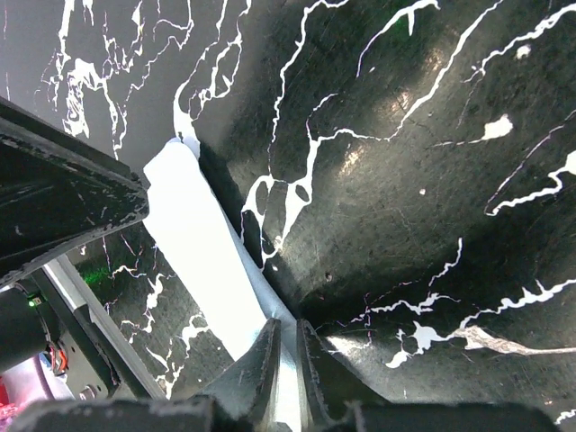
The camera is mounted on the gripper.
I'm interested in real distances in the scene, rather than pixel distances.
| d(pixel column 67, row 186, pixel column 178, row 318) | 14 centimetres |
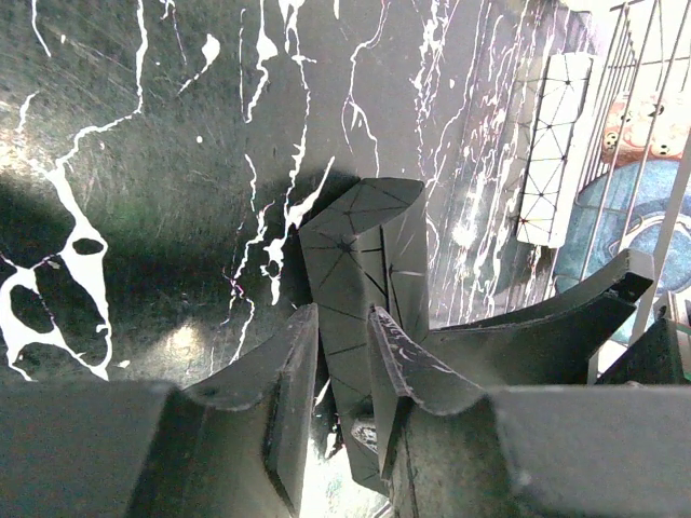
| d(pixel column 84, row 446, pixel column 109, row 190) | 10 centimetres |
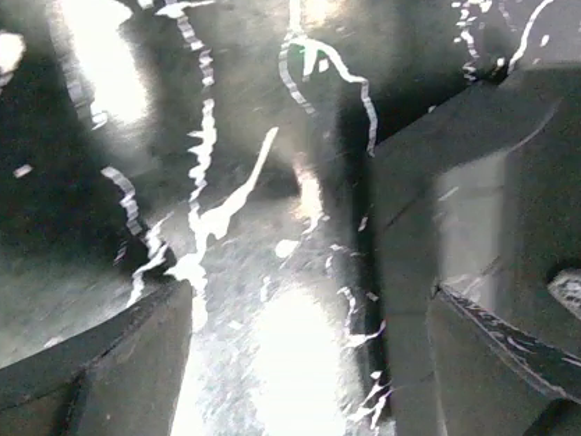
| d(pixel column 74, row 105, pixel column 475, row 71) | 12 centimetres |
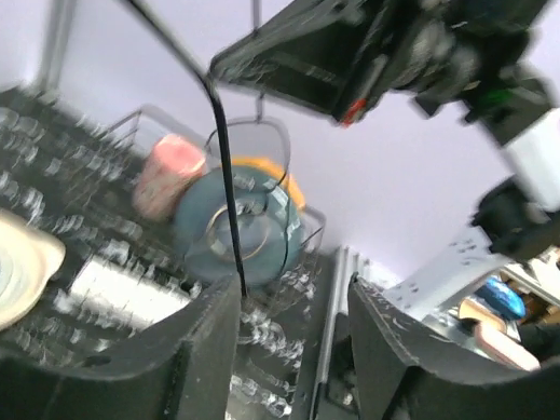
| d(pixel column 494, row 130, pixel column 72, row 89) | 86 centimetres |
